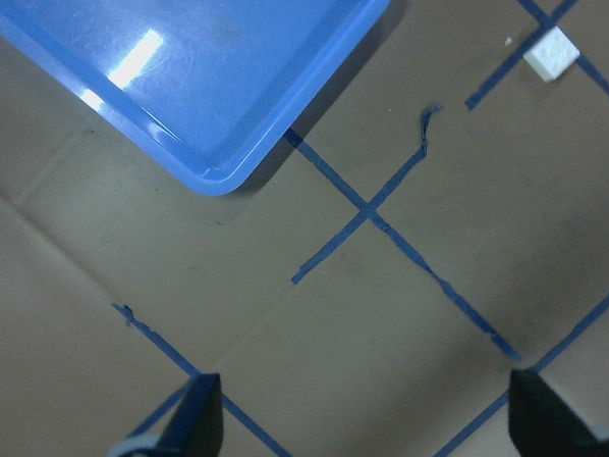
Relative to the jaws, the side-to-side position of the tray at (202, 61) is 13.0 centimetres left.
Measured along the approach axis, the fingertips are short of the tray at (202, 61) by 29.4 centimetres.
In the gripper frame, the tray at (202, 61)'s up/down displacement from the approach line is 17.1 centimetres up.
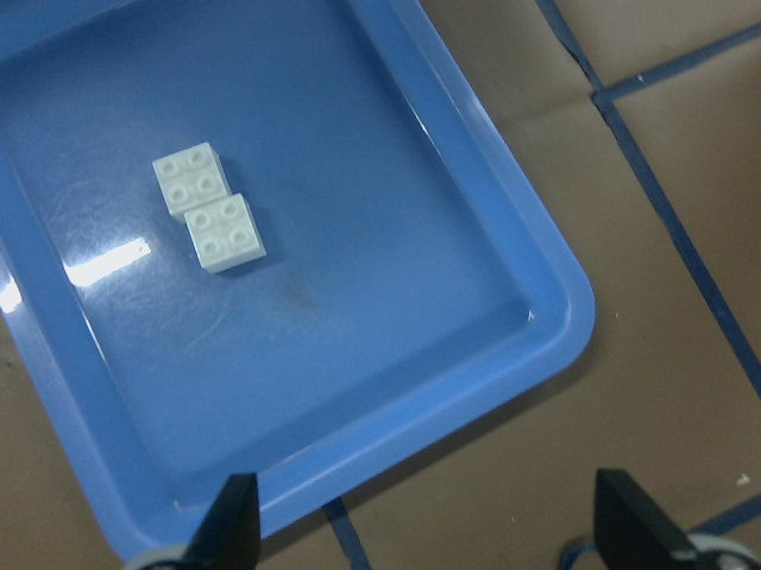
Measured along the approach axis, the fingertips are short of the tray at (419, 291) by 14.9 centimetres.
In the gripper frame, the tray at (419, 291)'s up/down displacement from the approach line is 4.1 centimetres up.
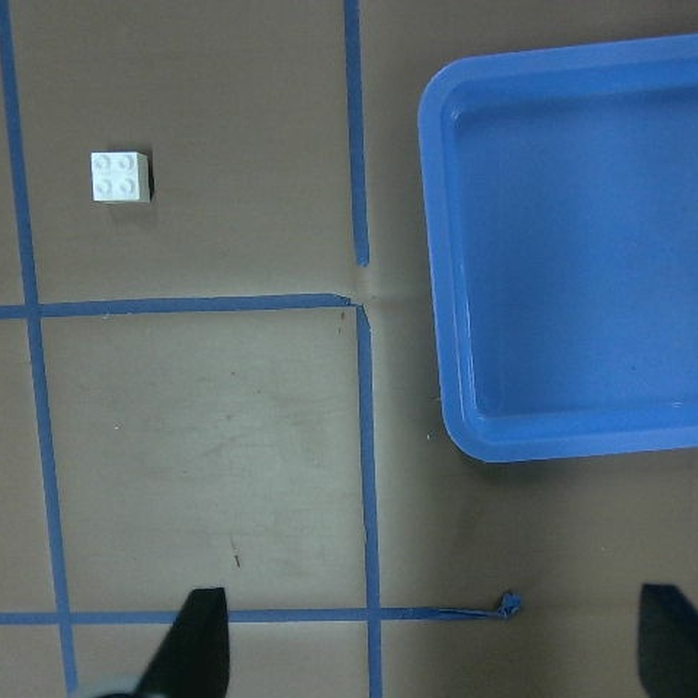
Measured along the approach axis, the fingertips are short of the tray at (637, 197) by 31.5 centimetres.
In the gripper frame, the tray at (637, 197)'s up/down displacement from the approach line is 13.1 centimetres up.
